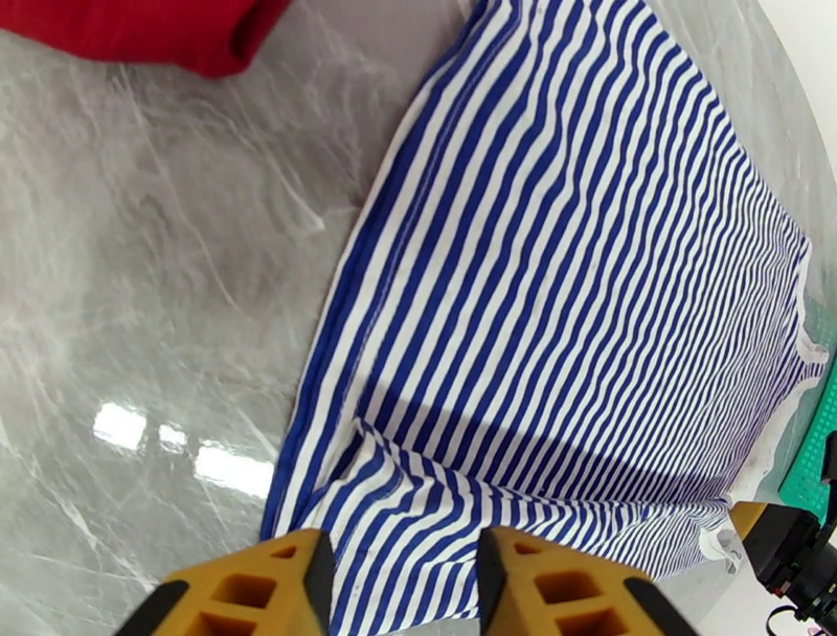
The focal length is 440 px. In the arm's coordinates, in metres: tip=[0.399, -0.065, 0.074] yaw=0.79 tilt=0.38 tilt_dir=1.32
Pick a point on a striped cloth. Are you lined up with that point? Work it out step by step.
Striped cloth: pixel (586, 260)
Spot straight below the gripper: (352, 417)
Offset right in the picture: about 0.096 m
Offset up in the picture: about 0.051 m
Picture right, in the arm's axes = (cos(yaw), sin(yaw)) = (cos(0.79), sin(0.79)) = (0.704, 0.710)
Picture up, in the arm's axes = (-sin(yaw), cos(yaw)) = (-0.710, 0.704)
Move = offset right * picture right + offset up * picture up = 0.096 * (0.704, 0.710) + 0.051 * (-0.710, 0.704) = (0.031, 0.104) m
Target = tip + move = (0.399, -0.065) + (0.031, 0.104) = (0.430, 0.039) m
Length of the move = sqrt(0.031^2 + 0.104^2) = 0.109 m
Lined up (within 0.02 m)? 0.109 >= 0.02, so no
